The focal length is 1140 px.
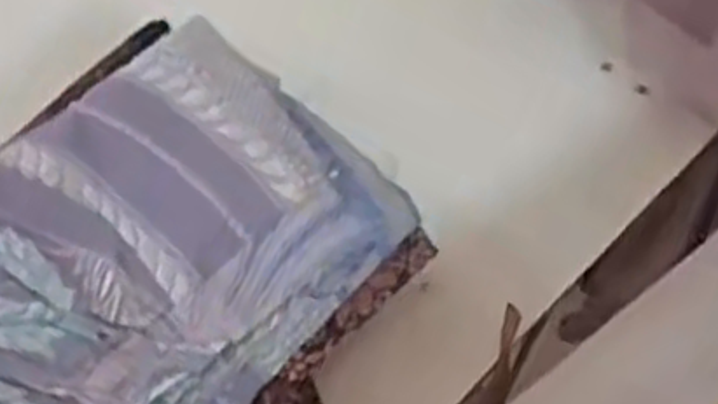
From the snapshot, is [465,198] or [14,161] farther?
[465,198]

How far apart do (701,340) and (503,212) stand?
9.75 inches

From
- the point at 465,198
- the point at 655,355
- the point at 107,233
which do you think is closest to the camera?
the point at 655,355

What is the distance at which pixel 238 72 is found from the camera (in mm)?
581

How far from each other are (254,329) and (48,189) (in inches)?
4.96

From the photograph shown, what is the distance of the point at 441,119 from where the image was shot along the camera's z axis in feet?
2.44

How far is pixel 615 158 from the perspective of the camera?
28.90 inches

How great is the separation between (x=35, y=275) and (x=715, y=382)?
308mm

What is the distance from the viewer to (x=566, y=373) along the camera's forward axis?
0.49 m

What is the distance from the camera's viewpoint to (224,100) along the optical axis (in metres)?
0.57

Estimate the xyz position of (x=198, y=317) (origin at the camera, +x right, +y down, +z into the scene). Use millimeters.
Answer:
(-76, 55, 538)

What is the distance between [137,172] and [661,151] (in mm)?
339

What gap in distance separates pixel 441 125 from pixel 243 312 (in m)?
0.24

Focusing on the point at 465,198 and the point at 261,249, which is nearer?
the point at 261,249

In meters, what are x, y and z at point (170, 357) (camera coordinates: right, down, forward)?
(-0.086, 0.071, 0.516)

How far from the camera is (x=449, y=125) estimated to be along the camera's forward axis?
2.426 ft

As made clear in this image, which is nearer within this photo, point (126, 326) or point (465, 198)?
point (126, 326)

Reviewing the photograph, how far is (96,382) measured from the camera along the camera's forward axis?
50.8 centimetres

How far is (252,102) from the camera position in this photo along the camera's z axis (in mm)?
575

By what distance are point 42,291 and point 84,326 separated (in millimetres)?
27

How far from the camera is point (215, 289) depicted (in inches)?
21.34

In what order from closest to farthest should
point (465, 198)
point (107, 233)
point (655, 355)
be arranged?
point (655, 355)
point (107, 233)
point (465, 198)

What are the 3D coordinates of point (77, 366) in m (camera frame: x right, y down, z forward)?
(-0.127, 0.074, 0.508)
